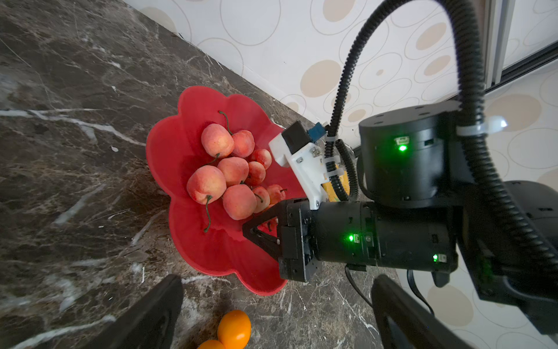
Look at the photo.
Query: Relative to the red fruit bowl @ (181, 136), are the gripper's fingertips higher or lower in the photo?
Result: Lower.
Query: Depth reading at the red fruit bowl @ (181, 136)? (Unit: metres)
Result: 0.219 m.
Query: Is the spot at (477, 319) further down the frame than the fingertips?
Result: Yes.
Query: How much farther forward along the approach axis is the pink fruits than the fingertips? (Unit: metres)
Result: 0.161 m.
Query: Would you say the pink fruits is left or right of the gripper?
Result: Left.
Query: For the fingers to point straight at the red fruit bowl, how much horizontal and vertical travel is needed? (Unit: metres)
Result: Left: 0.106 m / up: 0.025 m.
